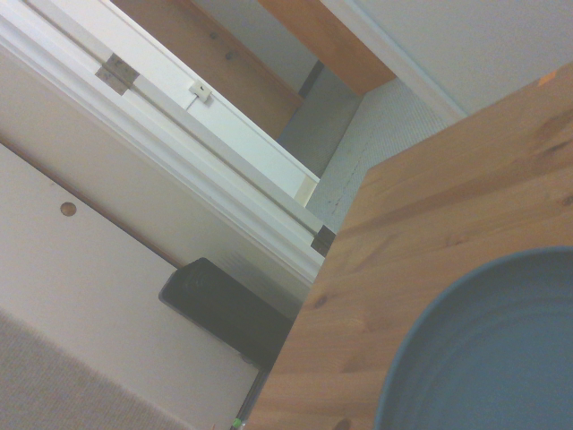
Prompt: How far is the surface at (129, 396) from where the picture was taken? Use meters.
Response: 0.614 meters, roughly.

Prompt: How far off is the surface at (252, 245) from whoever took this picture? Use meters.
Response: 1.842 meters or so.

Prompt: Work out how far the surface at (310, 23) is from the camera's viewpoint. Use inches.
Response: Close to 151.3 inches.

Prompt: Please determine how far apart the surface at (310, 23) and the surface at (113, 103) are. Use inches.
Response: roughly 99.8 inches

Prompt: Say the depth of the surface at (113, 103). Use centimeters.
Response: Looks like 164.0 centimeters.

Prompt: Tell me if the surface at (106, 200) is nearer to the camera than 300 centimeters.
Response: Yes.

